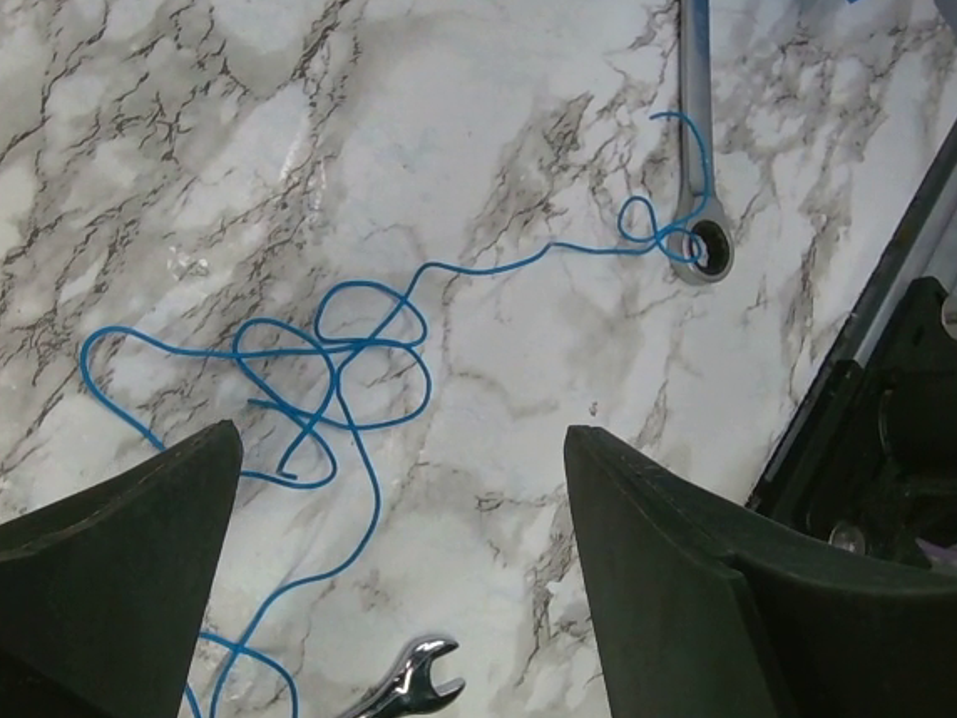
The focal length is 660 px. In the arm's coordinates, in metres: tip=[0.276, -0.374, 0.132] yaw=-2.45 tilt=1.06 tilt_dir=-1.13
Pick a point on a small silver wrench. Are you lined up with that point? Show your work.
Small silver wrench: at (405, 692)
Going straight down, the gripper lands at: (297, 446)
Offset right in the picture ≈ 0.045 m
Offset up in the picture ≈ -0.097 m
Picture right, in the arm's axes = (cos(yaw), sin(yaw)) = (cos(-2.45), sin(-2.45)) = (-0.770, -0.638)
Picture up, in the arm's axes = (-sin(yaw), cos(yaw)) = (0.638, -0.770)
Move = offset right * picture right + offset up * picture up = 0.045 * (-0.770, -0.638) + (-0.097) * (0.638, -0.770) = (-0.097, 0.046) m
Goal = tip + move = (0.276, -0.374) + (-0.097, 0.046) = (0.179, -0.328) m
Distance to move = sqrt((-0.097)^2 + 0.046^2) = 0.107 m
Lined up (within 0.02 m)? 0.107 >= 0.02, so no
